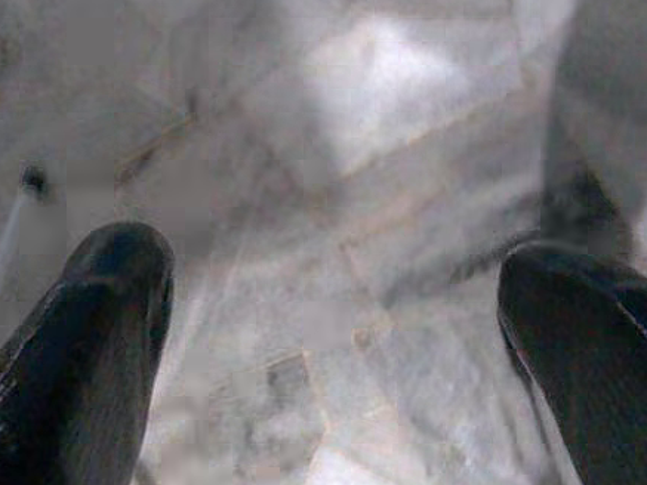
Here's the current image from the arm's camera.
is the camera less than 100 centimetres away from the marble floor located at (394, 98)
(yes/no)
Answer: Yes.
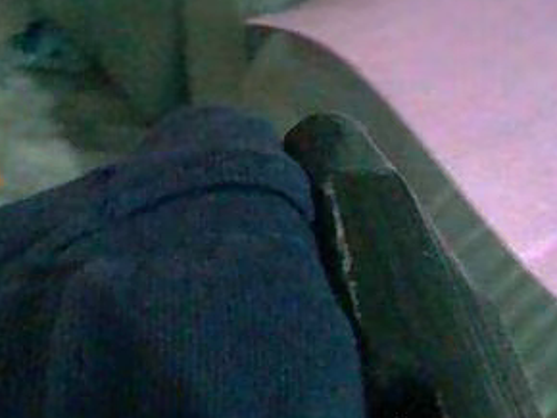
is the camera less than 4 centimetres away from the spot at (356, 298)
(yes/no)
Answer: No.
